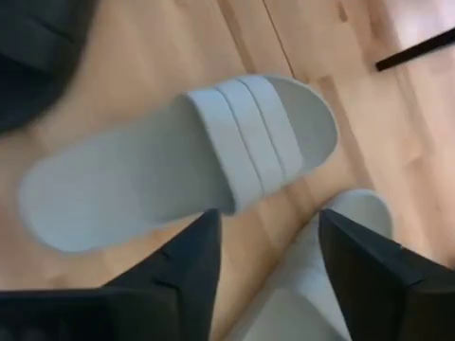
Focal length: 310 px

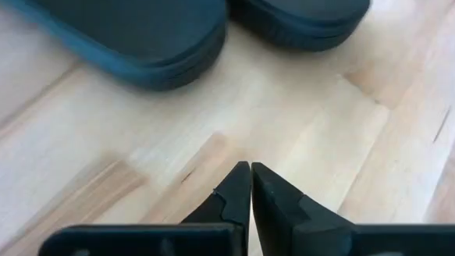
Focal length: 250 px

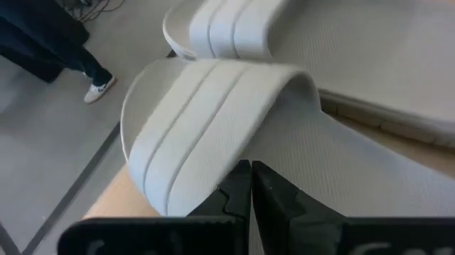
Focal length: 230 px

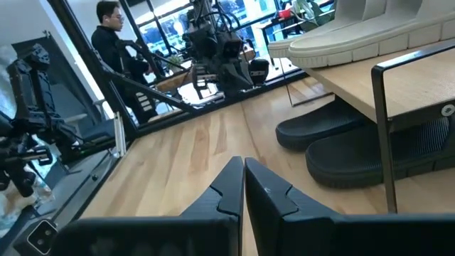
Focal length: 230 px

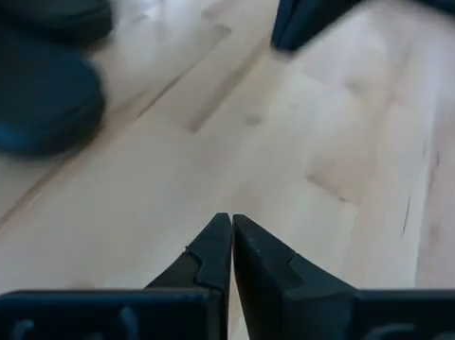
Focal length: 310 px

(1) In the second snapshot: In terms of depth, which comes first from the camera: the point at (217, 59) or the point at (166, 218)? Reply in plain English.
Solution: It's the point at (166, 218).
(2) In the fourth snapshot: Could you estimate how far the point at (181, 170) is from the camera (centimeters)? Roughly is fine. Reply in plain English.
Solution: It's about 48cm away.
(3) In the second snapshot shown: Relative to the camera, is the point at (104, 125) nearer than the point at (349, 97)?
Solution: yes
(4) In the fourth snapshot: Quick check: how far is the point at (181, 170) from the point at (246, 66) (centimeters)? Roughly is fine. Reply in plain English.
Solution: Approximately 27cm.
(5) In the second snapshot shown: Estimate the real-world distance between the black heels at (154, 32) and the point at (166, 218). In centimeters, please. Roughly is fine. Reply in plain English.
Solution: About 10cm apart.
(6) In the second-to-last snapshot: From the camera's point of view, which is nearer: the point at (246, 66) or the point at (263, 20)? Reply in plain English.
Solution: The point at (246, 66) is closest.
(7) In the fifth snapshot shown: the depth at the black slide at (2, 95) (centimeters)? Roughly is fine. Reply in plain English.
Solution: The camera is 18cm from the black slide at (2, 95).
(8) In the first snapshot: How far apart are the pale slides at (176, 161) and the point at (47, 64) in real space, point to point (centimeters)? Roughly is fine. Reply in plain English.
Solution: roughly 12cm
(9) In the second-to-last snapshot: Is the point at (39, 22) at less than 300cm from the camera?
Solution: yes
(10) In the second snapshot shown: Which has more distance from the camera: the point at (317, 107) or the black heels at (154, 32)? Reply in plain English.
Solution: Probably the point at (317, 107).
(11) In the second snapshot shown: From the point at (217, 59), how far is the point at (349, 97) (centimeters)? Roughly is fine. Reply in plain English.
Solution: It comes to 10cm.
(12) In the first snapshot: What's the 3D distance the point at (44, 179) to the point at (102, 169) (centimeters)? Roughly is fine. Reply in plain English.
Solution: Approximately 4cm.
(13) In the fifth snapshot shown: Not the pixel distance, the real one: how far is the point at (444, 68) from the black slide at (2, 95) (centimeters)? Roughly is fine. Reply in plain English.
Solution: I get 45cm.
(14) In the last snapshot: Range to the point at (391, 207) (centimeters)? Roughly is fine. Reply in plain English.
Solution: Somewhere near 24cm.
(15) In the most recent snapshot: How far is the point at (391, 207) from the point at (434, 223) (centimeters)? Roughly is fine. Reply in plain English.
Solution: Best guess: 3cm.
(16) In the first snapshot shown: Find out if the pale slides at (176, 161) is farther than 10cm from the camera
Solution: yes
